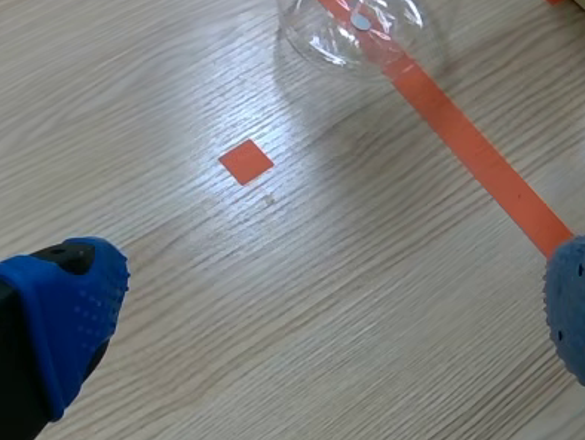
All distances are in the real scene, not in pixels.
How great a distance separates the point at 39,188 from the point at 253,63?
0.13 m

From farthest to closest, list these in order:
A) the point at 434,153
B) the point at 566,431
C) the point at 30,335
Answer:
the point at 434,153, the point at 566,431, the point at 30,335

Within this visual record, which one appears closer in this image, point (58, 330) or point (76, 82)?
point (58, 330)

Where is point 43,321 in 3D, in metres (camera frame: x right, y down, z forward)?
(-0.038, 0.016, 0.088)

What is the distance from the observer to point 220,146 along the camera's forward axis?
0.29 metres

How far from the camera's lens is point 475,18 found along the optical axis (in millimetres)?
333

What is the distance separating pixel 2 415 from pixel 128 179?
211 millimetres

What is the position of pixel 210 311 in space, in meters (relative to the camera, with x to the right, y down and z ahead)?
(-0.037, 0.041, 0.262)

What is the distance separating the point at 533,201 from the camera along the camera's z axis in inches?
11.44

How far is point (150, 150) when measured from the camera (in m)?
0.29

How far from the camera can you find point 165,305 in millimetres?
262

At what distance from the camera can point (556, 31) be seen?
0.33 metres

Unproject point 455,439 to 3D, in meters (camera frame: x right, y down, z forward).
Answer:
(0.069, 0.094, 0.246)

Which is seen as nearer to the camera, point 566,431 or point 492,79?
point 566,431

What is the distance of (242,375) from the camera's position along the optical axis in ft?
0.83

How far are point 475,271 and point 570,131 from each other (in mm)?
98

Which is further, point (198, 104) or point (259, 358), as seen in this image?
point (198, 104)

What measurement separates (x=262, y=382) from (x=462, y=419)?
0.289 feet

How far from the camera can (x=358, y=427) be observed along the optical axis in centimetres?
24.6

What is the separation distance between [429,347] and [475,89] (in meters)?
0.14

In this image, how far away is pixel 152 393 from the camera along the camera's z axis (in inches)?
9.74

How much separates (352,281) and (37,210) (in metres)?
0.15

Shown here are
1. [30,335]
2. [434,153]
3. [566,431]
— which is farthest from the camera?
[434,153]
